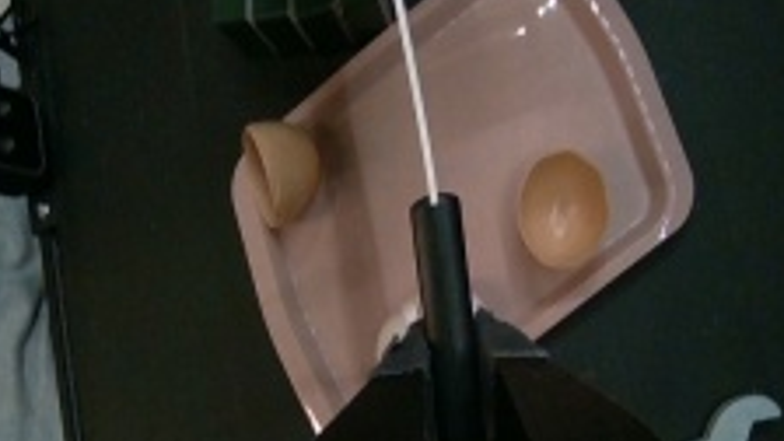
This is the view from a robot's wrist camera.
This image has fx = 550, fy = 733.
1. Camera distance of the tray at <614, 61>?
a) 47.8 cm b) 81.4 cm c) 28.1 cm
c)
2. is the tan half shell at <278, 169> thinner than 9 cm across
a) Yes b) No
a)
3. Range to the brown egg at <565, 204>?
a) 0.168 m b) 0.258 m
b)
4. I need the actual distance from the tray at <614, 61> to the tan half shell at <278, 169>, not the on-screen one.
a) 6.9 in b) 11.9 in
a)
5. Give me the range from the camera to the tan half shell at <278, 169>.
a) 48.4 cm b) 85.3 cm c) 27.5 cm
c)
